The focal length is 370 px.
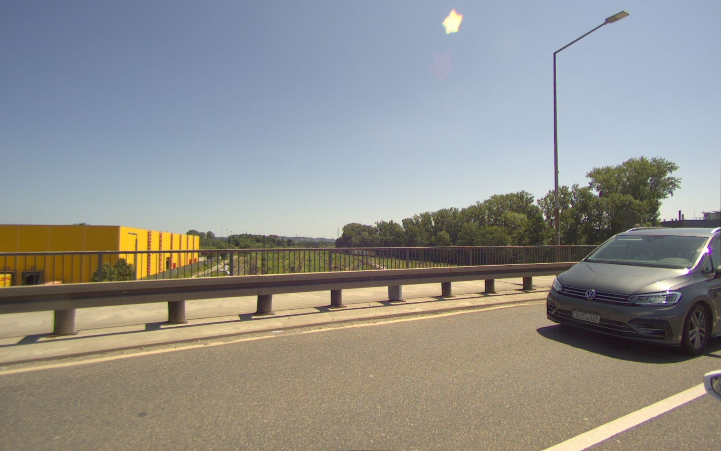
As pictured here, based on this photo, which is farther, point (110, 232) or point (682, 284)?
point (110, 232)

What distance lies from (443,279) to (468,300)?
0.65 m

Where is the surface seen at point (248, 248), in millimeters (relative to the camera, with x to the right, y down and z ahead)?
(-2721, 467, 8718)

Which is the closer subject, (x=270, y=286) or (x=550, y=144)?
(x=270, y=286)

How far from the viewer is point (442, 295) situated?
312 inches

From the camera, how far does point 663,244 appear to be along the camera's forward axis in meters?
6.59

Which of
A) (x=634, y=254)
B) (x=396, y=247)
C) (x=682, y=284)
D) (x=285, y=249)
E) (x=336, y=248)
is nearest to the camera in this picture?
(x=682, y=284)

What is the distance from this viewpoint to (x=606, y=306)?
523 centimetres

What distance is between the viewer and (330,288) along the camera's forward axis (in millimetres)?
6429

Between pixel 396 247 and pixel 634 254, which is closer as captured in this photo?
pixel 634 254

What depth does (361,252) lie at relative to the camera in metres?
10.3

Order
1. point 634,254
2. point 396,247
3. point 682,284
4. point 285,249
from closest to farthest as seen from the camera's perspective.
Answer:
point 682,284 → point 634,254 → point 285,249 → point 396,247

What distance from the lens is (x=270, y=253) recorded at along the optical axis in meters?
9.04

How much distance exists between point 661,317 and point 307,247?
7.08 meters

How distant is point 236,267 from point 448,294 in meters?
4.90

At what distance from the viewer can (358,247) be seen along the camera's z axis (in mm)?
10055

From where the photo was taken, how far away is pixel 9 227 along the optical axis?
7501 centimetres

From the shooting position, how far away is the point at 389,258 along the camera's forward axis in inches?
417

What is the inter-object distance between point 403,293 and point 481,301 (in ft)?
5.65

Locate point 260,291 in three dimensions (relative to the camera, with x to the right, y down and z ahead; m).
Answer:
(-1.64, 0.96, 5.88)

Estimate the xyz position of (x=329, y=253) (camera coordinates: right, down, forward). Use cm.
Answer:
(-90, 65, 985)

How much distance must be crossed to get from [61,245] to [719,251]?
9919 cm

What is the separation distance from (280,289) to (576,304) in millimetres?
4638
